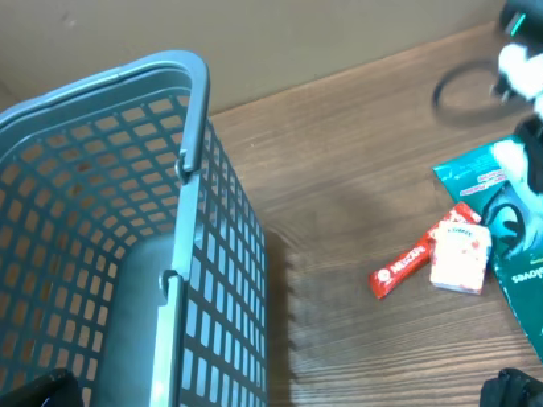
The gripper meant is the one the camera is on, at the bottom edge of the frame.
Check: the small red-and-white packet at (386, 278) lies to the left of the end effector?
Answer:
no
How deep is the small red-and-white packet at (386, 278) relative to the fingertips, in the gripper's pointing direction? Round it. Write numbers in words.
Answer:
thirty-seven centimetres
